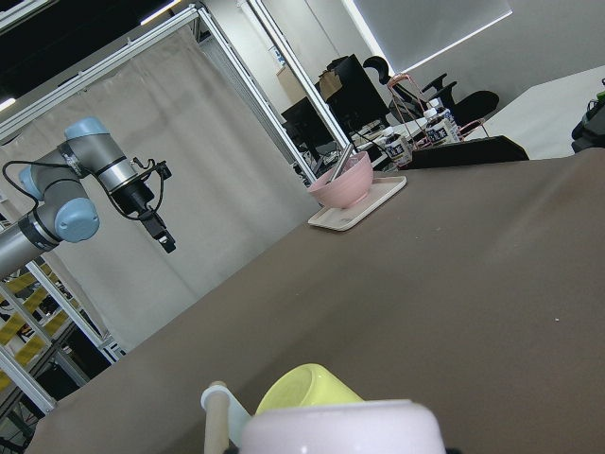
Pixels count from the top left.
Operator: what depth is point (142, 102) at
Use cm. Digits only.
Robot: 181.7
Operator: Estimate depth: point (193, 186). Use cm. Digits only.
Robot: 187.5
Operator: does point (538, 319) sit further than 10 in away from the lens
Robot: yes
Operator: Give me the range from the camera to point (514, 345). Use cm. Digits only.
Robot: 41.3
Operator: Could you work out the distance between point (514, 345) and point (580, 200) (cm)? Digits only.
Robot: 25.2
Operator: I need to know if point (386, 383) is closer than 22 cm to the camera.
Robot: no
